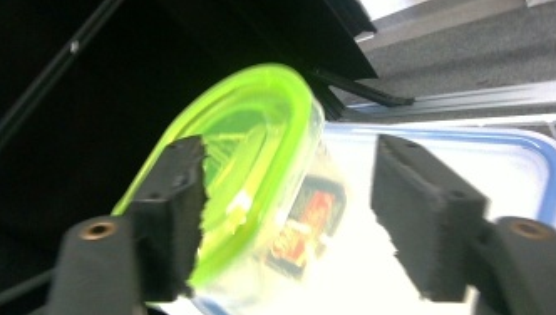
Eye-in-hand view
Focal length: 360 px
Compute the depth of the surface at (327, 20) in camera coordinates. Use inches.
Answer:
Roughly 44.6 inches.
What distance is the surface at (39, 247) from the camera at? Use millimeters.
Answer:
Roughly 990 millimeters.
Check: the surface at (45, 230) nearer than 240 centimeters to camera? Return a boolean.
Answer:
True
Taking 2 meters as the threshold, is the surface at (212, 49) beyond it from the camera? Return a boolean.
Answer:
False
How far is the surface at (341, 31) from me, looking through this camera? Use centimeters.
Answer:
Roughly 115.3 centimeters.
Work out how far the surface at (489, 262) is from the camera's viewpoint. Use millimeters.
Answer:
Roughly 70 millimeters.
